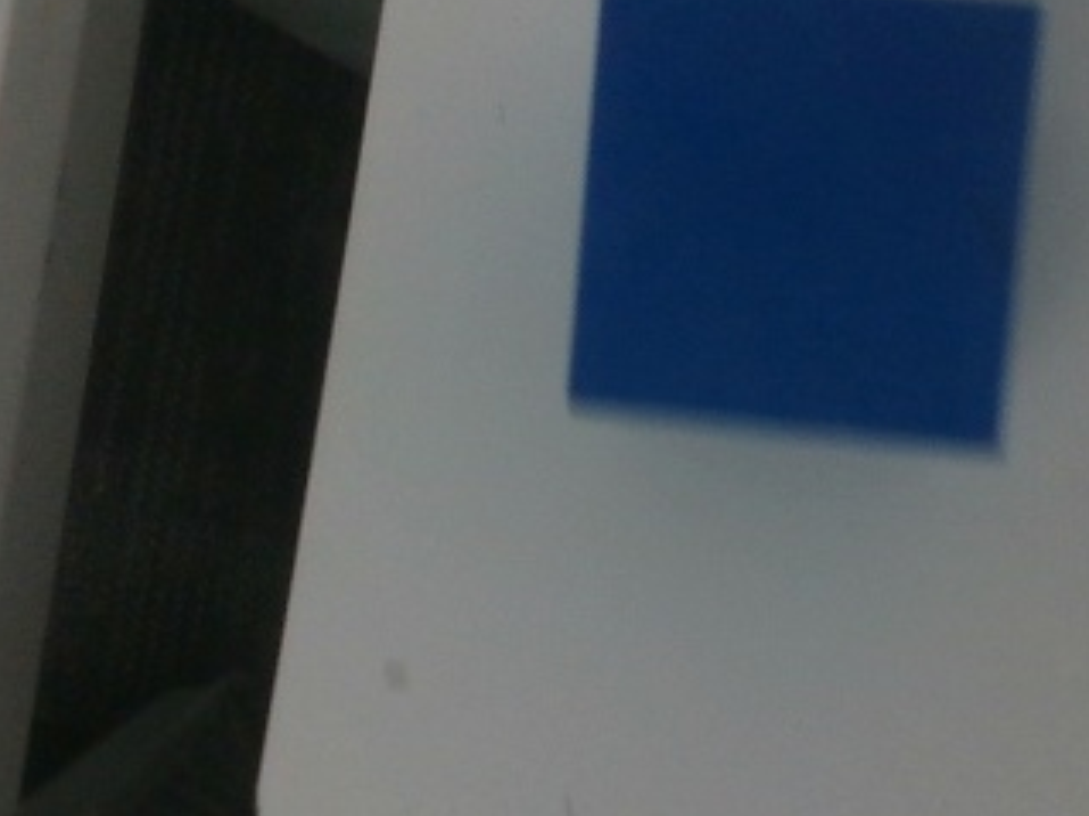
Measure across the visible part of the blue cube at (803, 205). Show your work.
Real span ≈ 5.3 cm
Edge pixels: (584, 184), (1019, 227)
Apparent span = √((1019 - 584)² + (227 - 184)²) = 437 px
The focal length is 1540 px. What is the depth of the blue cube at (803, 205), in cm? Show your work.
Distance = focal length × real span / apparent span = 1540 × 5.3 / 437 = 18.7 cm
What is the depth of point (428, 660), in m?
0.23
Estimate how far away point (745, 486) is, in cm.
22.8
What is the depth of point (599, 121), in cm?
19.1
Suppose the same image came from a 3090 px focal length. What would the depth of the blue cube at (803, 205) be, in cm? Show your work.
Distance = focal length × real span / apparent span = 3090 × 5.3 / 437 = 37.5 cm
